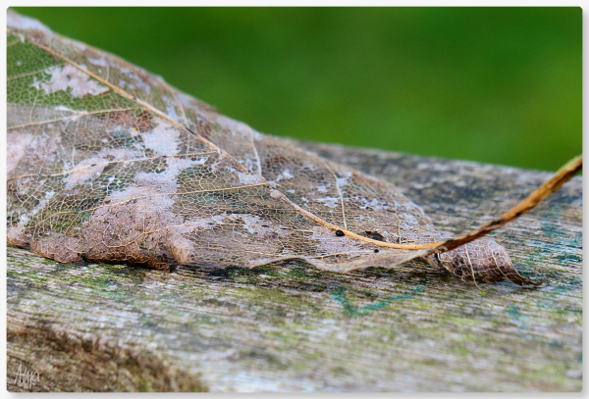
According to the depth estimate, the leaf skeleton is 4 in from the camera.
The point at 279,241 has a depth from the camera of 4 in.
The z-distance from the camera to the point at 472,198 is 4 in.
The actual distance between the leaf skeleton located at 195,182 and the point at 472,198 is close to 2 in.
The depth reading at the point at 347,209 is 4 in.
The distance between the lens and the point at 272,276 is 3 in.
